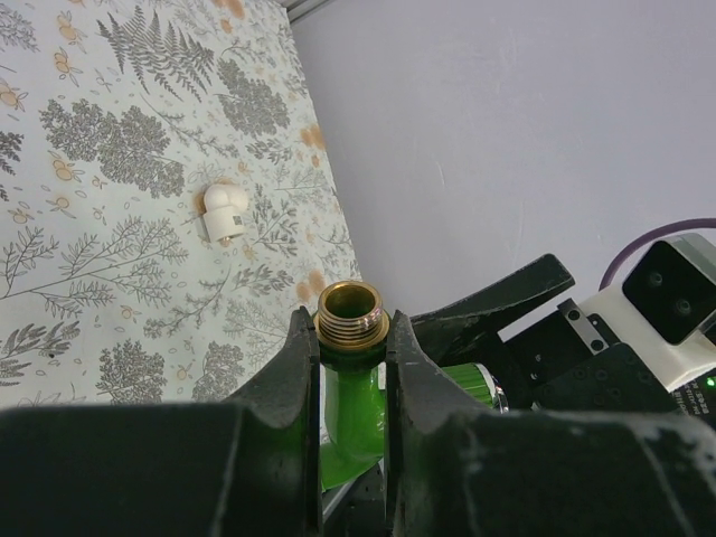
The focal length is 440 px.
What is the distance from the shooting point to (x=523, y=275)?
237 millimetres

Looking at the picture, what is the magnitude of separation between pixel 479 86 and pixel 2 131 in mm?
606

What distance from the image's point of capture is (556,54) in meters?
0.636

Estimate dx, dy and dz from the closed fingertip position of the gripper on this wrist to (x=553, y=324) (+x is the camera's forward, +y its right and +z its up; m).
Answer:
(0.096, 0.108, -0.011)

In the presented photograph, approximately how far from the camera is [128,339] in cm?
34.8

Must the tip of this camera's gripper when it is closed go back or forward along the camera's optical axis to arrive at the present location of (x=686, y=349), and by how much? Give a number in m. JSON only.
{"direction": "forward", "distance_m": 0.065}

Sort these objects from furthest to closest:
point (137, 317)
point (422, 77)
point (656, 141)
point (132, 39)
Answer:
point (422, 77)
point (656, 141)
point (132, 39)
point (137, 317)

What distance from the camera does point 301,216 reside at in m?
0.622

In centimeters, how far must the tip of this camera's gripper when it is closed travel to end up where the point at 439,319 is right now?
7.2

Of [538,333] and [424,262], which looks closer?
[538,333]

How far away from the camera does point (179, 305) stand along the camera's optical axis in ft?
1.314

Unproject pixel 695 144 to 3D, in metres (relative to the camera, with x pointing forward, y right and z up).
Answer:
(0.589, 0.449, 0.170)

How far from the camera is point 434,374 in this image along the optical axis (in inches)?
3.74

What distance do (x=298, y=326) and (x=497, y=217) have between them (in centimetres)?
62.1

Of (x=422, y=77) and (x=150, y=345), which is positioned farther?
(x=422, y=77)

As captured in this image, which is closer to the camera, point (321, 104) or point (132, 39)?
point (132, 39)

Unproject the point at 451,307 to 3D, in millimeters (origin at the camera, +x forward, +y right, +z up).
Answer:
(220, 43, -19)

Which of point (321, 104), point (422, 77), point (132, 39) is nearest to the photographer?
point (132, 39)

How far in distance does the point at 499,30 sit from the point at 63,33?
56.9 cm

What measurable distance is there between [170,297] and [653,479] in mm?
413

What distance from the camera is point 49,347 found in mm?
297

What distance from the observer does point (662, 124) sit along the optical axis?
1.966 ft

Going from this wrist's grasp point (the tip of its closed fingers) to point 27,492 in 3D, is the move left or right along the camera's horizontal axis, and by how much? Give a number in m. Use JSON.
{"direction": "left", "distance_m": 0.021}

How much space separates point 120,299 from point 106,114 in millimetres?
166

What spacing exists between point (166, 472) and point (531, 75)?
0.740 meters

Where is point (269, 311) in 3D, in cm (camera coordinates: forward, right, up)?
(51.1, -11.1, -4.9)

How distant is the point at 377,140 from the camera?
0.759 meters
